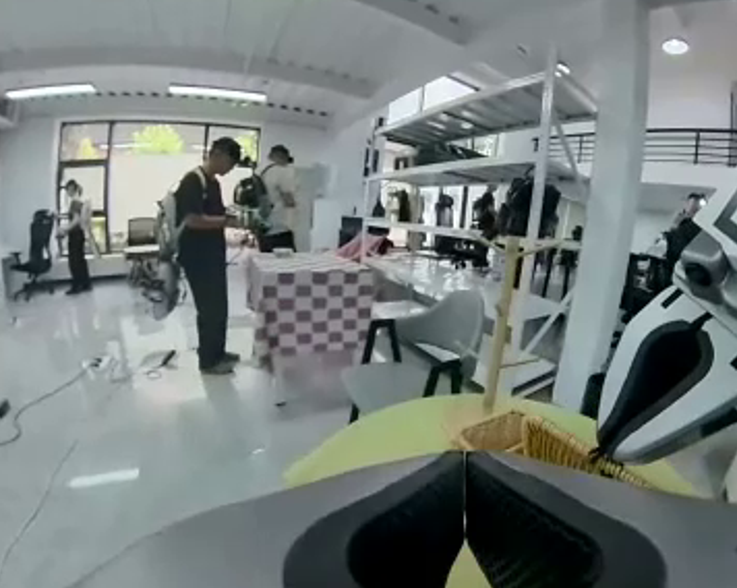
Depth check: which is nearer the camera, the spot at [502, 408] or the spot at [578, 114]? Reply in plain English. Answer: That's the spot at [502, 408].
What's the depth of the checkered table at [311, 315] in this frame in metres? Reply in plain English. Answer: 1.77m.
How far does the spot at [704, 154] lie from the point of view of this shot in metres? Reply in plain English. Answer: I'd say 3.76m.
